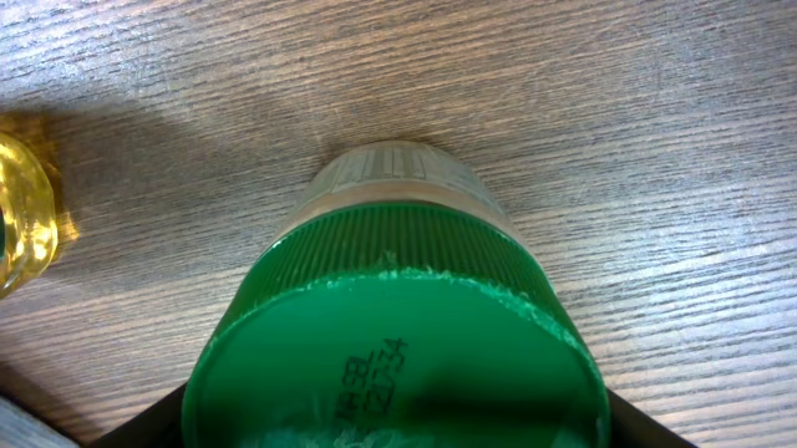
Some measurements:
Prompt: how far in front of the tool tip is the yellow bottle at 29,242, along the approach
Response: approx. 3.9 centimeters

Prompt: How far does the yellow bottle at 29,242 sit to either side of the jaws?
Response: left: 11.5 centimeters

